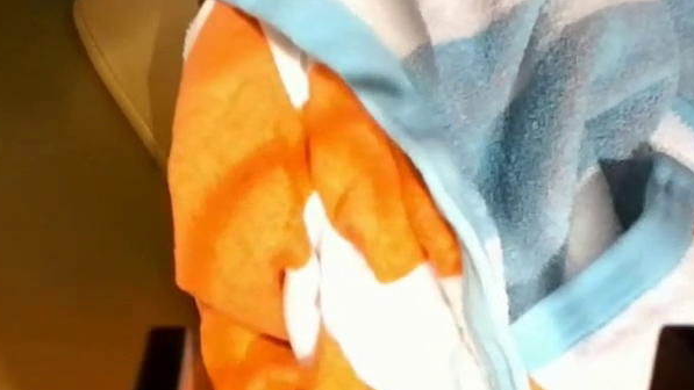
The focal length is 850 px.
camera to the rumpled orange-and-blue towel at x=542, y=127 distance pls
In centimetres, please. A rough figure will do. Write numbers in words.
Thirty-seven centimetres.
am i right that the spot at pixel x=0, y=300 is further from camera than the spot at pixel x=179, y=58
No.
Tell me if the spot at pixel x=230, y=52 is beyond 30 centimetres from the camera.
Yes.
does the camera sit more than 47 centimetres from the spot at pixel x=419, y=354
No.
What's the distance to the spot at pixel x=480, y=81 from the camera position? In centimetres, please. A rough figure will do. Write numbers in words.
Thirty-eight centimetres.
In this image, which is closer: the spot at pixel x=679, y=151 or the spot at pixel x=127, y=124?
The spot at pixel x=679, y=151.
